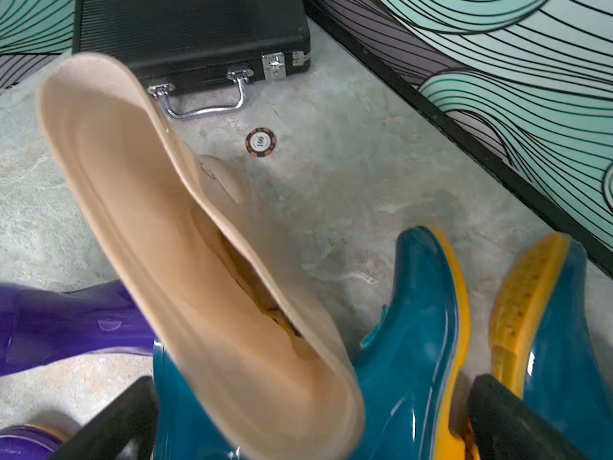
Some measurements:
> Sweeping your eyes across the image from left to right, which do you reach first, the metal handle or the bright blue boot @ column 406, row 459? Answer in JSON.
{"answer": "the metal handle"}
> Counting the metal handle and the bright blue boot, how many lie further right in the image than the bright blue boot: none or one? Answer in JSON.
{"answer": "none"}
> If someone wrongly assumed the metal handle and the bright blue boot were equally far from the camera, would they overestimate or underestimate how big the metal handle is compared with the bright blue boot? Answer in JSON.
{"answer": "underestimate"}
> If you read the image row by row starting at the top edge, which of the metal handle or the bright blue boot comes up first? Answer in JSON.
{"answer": "the metal handle"}
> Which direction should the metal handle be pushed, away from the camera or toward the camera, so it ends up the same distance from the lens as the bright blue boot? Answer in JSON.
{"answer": "toward the camera"}
